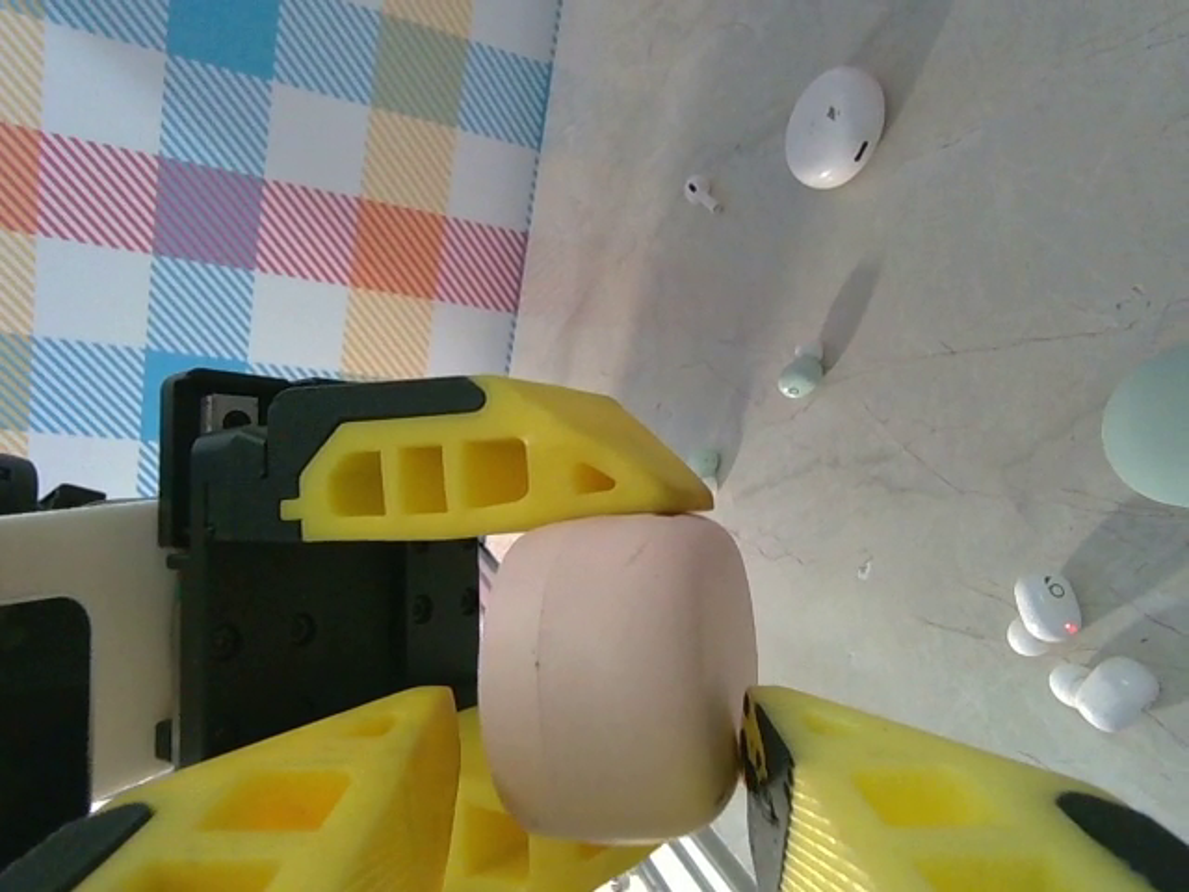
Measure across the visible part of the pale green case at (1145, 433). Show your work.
Real span ≈ 3.4 cm
Edges: (1145, 363), (1145, 497)
Span in the image = 497 − 363 = 134 px
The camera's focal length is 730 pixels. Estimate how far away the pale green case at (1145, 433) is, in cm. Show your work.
Distance = focal length × real span / span in the image = 730 × 3.4 / 134 = 18.5 cm
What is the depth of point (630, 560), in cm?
9.0
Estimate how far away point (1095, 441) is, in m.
0.217
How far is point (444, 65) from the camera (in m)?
0.729
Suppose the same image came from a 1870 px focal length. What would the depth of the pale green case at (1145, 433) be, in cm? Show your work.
Distance = focal length × real span / span in the image = 1870 × 3.4 / 134 = 47.4 cm
